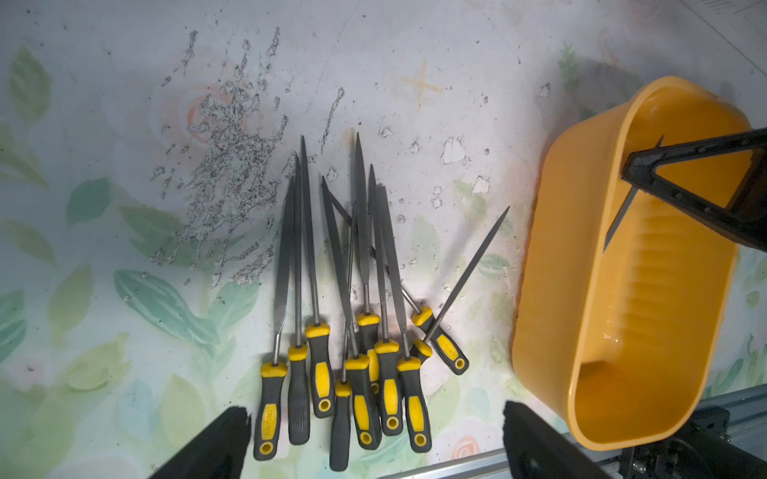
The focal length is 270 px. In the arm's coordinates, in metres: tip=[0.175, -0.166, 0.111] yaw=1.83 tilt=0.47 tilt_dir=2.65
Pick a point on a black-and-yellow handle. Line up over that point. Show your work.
Black-and-yellow handle: pixel (320, 373)
Spot straight below the gripper: (329, 307)
Gap right in the image ≈ -0.009 m
Gap up in the image ≈ -0.037 m
Image right, in the arm's axes = (cos(yaw), sin(yaw)) = (cos(1.83), sin(1.83)) = (-0.256, 0.967)
Image up, in the arm's axes = (-sin(yaw), cos(yaw)) = (-0.967, -0.256)
Move = gap right * image right + gap up * image up = -0.009 * (-0.256, 0.967) + (-0.037) * (-0.967, -0.256) = (0.038, 0.001) m
Target = tip + move = (0.175, -0.166) + (0.038, 0.001) = (0.213, -0.165) m
Length of the move = sqrt(0.038^2 + 0.001^2) = 0.038 m
Already lined up (within 0.02 m)? 0.038 >= 0.02, so no
